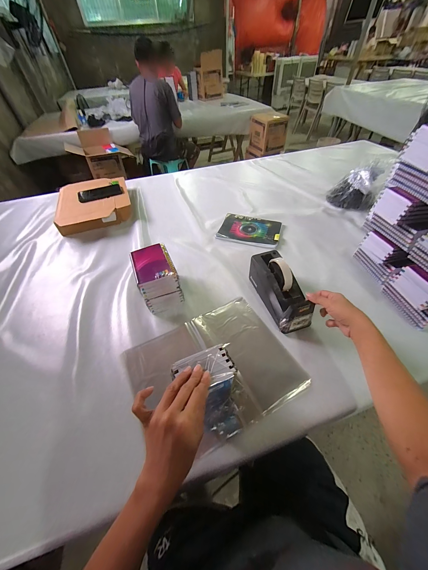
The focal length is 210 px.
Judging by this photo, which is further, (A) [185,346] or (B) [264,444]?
(A) [185,346]

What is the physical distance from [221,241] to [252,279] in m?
0.219

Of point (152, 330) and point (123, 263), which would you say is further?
point (123, 263)

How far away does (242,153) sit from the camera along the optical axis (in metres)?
2.381

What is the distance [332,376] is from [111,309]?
555 millimetres

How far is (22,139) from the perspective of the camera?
1.549m

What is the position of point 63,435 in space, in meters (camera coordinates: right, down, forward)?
(-0.278, 0.277, 0.389)

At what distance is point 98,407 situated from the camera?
0.421 m

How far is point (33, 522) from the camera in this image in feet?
1.030

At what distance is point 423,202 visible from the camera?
0.443 metres

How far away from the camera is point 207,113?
222.0cm

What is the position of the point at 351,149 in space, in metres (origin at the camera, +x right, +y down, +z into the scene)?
(0.811, -0.801, 1.244)

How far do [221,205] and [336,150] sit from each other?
0.913m

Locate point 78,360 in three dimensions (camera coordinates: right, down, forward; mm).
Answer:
(-313, 174, 486)

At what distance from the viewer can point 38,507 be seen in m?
0.325

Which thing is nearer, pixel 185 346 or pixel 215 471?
pixel 215 471

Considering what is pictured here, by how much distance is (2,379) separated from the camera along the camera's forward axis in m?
0.448

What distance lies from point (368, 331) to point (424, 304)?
0.704 ft

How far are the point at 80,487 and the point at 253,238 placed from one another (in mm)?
727

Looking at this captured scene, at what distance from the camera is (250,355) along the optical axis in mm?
483

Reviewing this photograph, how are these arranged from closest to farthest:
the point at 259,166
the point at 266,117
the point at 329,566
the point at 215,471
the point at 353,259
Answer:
the point at 329,566 < the point at 215,471 < the point at 353,259 < the point at 259,166 < the point at 266,117

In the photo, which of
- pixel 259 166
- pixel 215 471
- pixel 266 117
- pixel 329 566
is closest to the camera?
pixel 329 566

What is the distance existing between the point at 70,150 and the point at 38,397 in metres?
2.085
